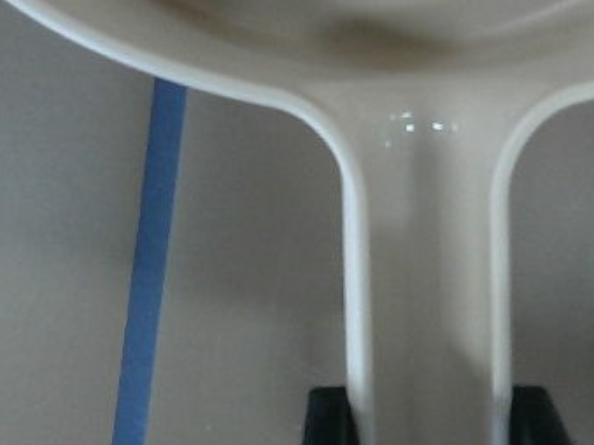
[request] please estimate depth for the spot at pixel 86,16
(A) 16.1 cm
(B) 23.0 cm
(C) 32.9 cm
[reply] A
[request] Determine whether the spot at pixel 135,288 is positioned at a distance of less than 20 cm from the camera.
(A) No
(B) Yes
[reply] A
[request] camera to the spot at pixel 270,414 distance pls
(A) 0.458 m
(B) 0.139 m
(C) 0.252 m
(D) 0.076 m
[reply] C
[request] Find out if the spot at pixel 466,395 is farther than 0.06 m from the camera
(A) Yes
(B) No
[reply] A
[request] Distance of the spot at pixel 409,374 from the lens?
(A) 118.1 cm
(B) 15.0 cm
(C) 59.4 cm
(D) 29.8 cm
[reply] B
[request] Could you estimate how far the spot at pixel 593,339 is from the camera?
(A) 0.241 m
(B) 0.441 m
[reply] A
